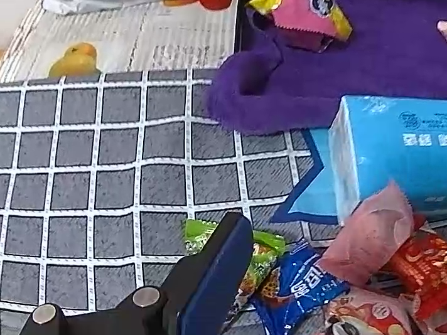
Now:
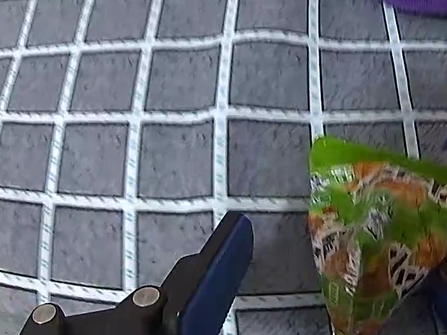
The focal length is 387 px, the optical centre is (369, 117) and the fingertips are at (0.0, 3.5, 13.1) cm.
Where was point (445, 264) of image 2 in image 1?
[261, 291]
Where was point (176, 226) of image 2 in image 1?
[115, 273]
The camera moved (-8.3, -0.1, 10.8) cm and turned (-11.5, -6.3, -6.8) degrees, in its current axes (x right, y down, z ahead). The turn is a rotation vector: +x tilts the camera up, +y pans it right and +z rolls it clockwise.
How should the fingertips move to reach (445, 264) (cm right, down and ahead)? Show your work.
Same point in image 1: (261, 291)
Lens distortion: too large to triangulate
Depth ≈ 14.3 cm
Right of the camera ≈ 3.0 cm
Down from the camera ≈ 5.8 cm
From the fingertips = (right, down, depth) - fingertips = (3.0, 5.8, 14.3) - (0.0, 3.5, 13.1) = (3.0, 2.3, 1.2) cm
Between the fingers? no
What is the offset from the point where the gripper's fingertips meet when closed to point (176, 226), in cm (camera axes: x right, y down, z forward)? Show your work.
Same point in image 1: (115, 273)
Lens distortion: too large to triangulate
Depth ≈ 13.6 cm
Right of the camera ≈ -7.7 cm
Down from the camera ≈ 4.3 cm
From the fingertips = (right, down, depth) - fingertips = (-7.7, 4.3, 13.6) - (0.0, 3.5, 13.1) = (-7.7, 0.8, 0.5) cm
Between the fingers? no
